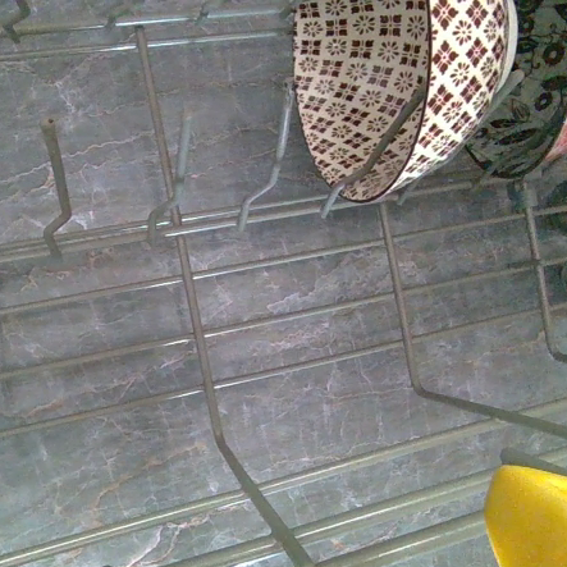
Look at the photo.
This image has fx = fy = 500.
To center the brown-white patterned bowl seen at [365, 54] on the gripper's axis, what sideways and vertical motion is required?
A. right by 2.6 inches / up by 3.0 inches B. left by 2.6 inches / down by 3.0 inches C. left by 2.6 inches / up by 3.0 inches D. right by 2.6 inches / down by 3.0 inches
A. right by 2.6 inches / up by 3.0 inches
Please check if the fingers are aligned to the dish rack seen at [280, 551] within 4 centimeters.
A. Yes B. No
B. No
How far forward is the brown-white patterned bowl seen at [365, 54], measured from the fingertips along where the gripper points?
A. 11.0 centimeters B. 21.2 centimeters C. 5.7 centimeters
B. 21.2 centimeters
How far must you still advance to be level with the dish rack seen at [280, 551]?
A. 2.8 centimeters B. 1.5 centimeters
A. 2.8 centimeters
